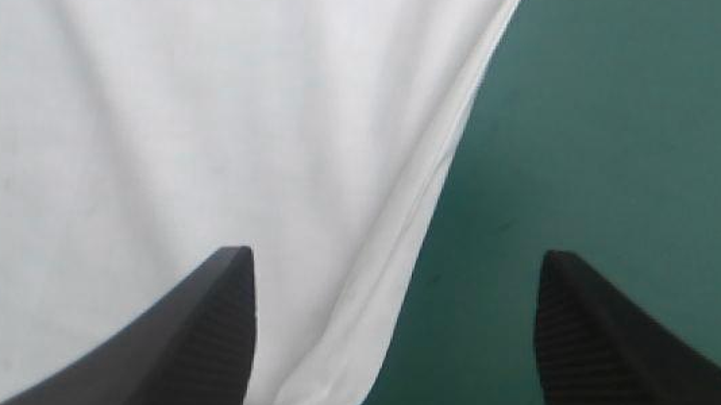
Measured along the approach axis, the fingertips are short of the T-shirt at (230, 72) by 0.132 m.
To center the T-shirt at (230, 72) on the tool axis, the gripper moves 0.060 m to the left and 0.004 m up.
